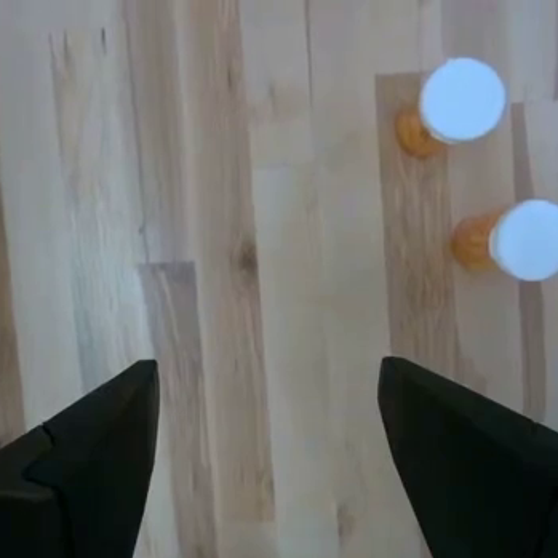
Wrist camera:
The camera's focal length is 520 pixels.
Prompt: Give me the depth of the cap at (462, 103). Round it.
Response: 28cm or so.

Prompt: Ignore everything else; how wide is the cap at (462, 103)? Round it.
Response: 5cm or so.

